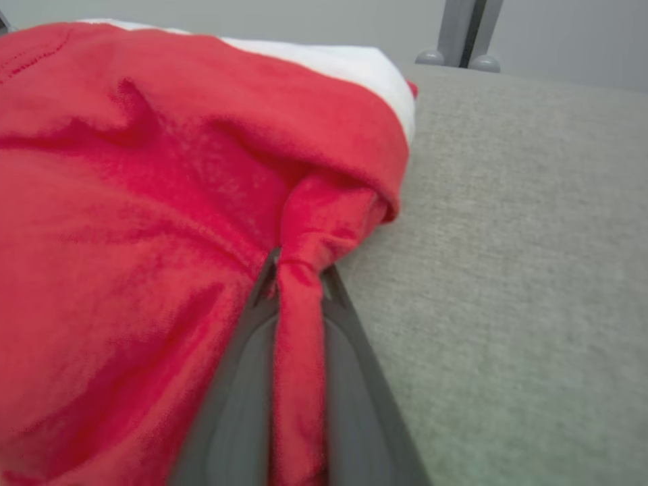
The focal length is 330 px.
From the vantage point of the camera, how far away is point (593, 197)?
0.14 meters

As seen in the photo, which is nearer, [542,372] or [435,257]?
[542,372]

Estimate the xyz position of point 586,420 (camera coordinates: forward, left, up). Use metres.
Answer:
(0.087, -0.068, -0.046)

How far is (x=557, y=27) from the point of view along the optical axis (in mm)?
395

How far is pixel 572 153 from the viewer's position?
15.8 centimetres

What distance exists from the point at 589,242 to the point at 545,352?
0.167ft

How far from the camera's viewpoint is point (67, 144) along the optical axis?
0.361ft

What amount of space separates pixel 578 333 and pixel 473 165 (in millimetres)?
80

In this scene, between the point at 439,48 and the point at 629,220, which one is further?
the point at 439,48

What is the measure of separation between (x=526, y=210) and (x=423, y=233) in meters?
0.04

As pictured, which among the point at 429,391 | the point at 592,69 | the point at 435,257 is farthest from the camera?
the point at 592,69

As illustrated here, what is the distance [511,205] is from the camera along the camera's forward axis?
0.441 ft

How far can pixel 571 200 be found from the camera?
13.7 centimetres

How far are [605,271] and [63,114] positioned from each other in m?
0.19

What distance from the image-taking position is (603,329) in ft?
0.34

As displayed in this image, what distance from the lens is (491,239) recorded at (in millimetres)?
124

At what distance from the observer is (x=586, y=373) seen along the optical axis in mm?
94

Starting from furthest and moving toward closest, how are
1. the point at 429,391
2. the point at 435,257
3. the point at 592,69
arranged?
the point at 592,69 → the point at 435,257 → the point at 429,391

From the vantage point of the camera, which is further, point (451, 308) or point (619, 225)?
point (619, 225)

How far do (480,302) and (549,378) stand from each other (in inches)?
1.05

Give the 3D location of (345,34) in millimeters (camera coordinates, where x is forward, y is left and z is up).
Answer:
(480, -31, 306)

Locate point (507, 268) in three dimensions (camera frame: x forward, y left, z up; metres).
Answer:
(0.116, -0.062, -0.009)

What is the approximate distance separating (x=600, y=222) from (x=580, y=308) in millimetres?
44
